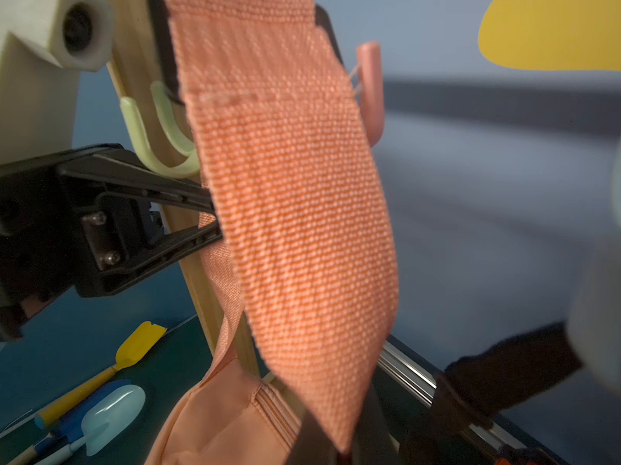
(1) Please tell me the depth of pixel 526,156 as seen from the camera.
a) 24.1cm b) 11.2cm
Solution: a)
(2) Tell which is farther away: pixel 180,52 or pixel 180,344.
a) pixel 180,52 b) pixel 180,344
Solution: b)
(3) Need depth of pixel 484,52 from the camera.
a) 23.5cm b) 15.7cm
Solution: a)
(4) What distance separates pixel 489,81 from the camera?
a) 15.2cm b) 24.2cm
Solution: b)
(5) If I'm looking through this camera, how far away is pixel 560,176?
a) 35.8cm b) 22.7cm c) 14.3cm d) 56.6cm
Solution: b)
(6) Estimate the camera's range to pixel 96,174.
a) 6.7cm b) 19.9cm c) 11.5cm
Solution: c)
